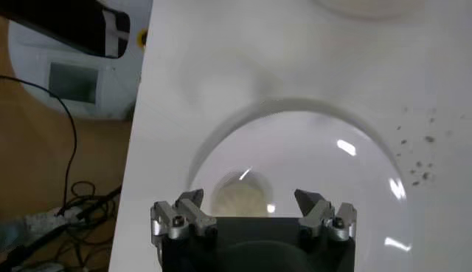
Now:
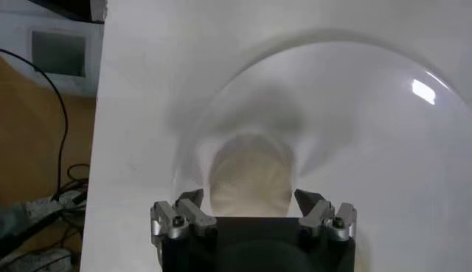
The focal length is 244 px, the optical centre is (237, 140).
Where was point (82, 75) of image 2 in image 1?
[92, 101]
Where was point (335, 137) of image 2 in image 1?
[299, 174]
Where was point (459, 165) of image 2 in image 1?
[385, 197]
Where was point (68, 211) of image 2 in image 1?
[73, 225]
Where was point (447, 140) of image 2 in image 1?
[377, 178]
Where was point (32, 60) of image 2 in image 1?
[48, 88]
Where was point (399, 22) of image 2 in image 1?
[345, 94]
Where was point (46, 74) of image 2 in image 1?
[60, 100]
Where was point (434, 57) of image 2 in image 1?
[369, 119]
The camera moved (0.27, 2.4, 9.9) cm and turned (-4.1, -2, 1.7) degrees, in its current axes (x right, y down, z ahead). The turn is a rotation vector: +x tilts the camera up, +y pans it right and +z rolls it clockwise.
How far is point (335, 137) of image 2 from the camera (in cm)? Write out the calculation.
Match in image 1: (299, 174)
Lens distortion: small
With the camera's turn undone = (299, 174) rotated by (4.1, 2, -1.7) degrees = (308, 155)
Disparity in x = 308 − 335 = -27 px
Pixels from centre = 308 − 237 = 71 px
Depth = (focal length × move right − pixels from centre × move ahead) / disparity = (244 × 0.27 − 71 × 9.9) / (-27) = (65.88 − 702.9) / (-27) = -637.02 / (-27) = 23.6 cm
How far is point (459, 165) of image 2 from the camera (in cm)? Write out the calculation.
Match in image 1: (385, 197)
Lens distortion: small
With the camera's turn undone = (385, 197) rotated by (4.1, 2, -1.7) degrees = (396, 175)
Disparity in x = 396 − 459 = -63 px
Pixels from centre = 396 − 237 = 159 px
Depth = (focal length × move right − pixels from centre × move ahead) / disparity = (244 × 0.27 − 159 × 9.9) / (-63) = (65.88 − 1574.1) / (-63) = -1508.22 / (-63) = 23.9 cm
